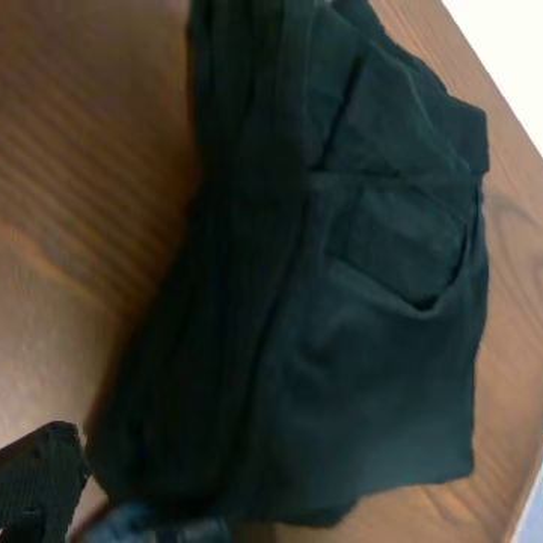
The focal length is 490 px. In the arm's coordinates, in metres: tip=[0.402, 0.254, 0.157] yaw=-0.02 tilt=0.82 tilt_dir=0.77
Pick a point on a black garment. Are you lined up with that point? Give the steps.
Black garment: pixel (291, 401)
Going straight down, the gripper lands at: (84, 368)
Error right in the picture ≈ 0.078 m
Error up in the picture ≈ -0.015 m
Picture right, in the arm's axes = (cos(yaw), sin(yaw)) = (cos(-0.02), sin(-0.02)) = (1.000, -0.020)
Picture up, in the arm's axes = (-sin(yaw), cos(yaw)) = (0.020, 1.000)
Move = error right × picture right + error up × picture up = 0.078 × (1.000, -0.020) + (-0.015) × (0.020, 1.000) = (0.078, -0.017) m
Target = tip + move = (0.402, 0.254) + (0.078, -0.017) = (0.480, 0.237) m
Distance to move = √(0.078² + (-0.017)²) = 0.080 m
Lined up (within 0.02 m)? 0.080 ≥ 0.02, so no
